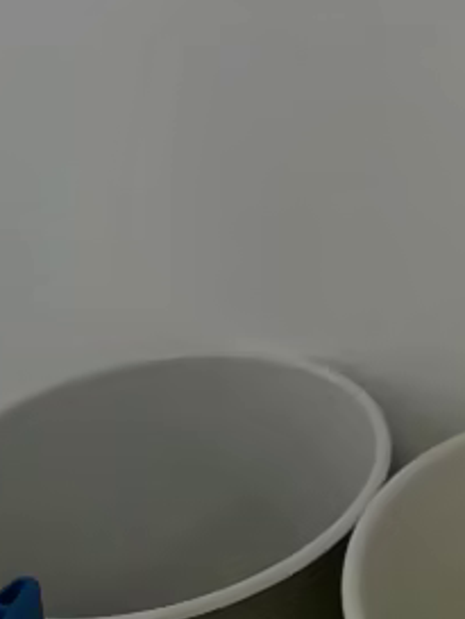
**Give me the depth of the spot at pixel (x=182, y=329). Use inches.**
~19.6 inches

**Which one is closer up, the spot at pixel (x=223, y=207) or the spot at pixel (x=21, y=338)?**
The spot at pixel (x=223, y=207)

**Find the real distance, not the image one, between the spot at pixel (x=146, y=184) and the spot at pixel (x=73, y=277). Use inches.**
~3.4 inches

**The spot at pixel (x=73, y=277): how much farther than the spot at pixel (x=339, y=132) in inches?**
~5.0 inches

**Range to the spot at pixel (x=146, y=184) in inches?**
~18.6 inches

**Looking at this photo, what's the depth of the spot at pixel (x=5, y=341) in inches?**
~22.9 inches

